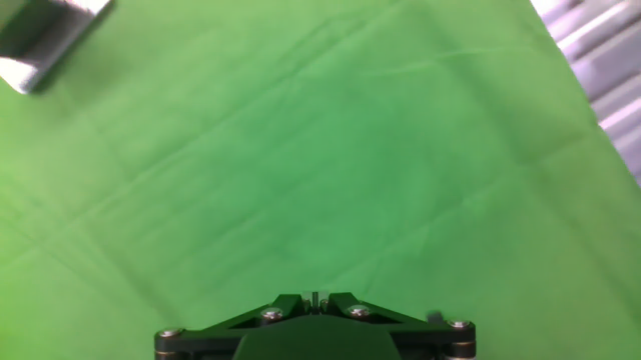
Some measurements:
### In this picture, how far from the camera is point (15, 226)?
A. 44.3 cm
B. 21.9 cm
A. 44.3 cm

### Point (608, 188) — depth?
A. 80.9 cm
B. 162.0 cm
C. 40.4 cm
C. 40.4 cm

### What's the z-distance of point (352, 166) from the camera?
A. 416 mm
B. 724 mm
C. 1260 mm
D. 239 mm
A. 416 mm

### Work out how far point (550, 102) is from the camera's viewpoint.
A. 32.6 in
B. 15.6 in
B. 15.6 in

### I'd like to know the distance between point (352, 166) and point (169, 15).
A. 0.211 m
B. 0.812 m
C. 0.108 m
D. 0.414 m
A. 0.211 m

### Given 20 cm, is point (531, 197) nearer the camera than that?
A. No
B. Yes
A. No

